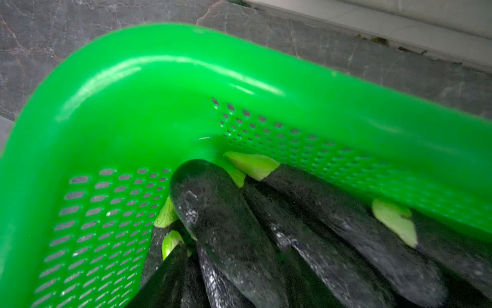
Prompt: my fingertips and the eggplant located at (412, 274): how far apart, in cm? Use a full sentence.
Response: The eggplant located at (412, 274) lies roughly 9.6 centimetres from the fingertips.

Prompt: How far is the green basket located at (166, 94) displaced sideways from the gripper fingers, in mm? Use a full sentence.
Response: The left/right gap between the gripper fingers and the green basket located at (166, 94) measures 30 millimetres to the left.

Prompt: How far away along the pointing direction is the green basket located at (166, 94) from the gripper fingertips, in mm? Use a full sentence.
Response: In the gripper's forward direction, the gap from the tips to the green basket located at (166, 94) measures 12 millimetres.

